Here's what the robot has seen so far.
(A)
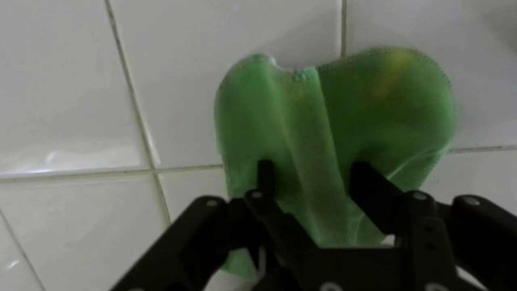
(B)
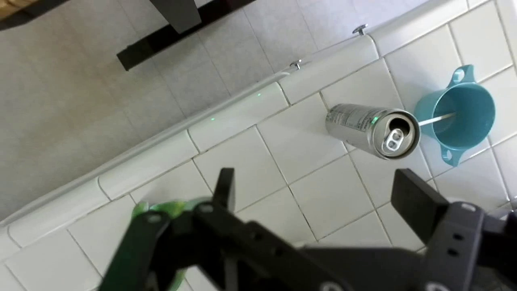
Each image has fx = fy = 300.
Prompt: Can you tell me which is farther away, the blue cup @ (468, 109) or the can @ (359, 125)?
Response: the blue cup

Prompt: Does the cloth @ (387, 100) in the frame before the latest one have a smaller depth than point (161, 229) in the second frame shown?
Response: no

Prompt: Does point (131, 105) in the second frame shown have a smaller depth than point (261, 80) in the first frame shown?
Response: no

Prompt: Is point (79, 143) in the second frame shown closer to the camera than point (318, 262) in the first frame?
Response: no

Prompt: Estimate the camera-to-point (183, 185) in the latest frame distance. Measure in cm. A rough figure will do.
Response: 46cm

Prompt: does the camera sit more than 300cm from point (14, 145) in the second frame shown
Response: no

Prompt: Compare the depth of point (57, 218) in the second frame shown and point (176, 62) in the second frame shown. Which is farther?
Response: point (176, 62) in the second frame shown

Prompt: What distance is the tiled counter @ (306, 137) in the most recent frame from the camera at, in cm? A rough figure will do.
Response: 46cm

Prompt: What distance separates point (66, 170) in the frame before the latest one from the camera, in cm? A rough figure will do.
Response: 18cm

